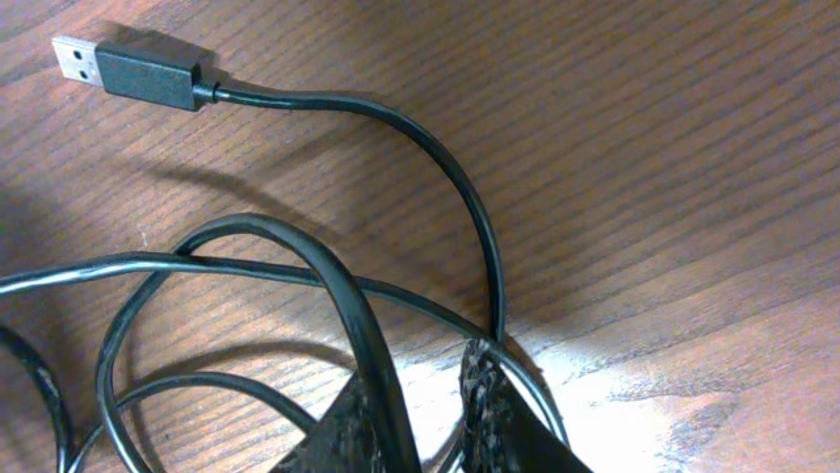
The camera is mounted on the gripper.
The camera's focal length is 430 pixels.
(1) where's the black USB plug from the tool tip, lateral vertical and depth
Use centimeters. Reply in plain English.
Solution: Looks like 8.5 centimeters left, 6.2 centimeters up and 6.4 centimeters forward.
